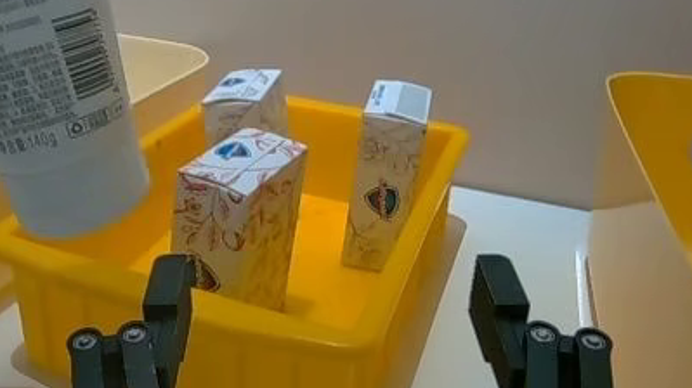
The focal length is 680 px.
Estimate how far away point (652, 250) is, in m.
0.25
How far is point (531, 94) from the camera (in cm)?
48.5
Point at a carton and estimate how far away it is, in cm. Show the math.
Pixel: (398, 109)
Edge pixels: (370, 269), (401, 81)
Apparent size = √((401 - 370)² + (269 - 81)²) = 191 px
Physical size ≈ 11.2 cm
Depth = focal length · physical size / apparent size = 680 · 11.2 / 191 = 39.9 cm
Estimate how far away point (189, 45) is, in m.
0.57
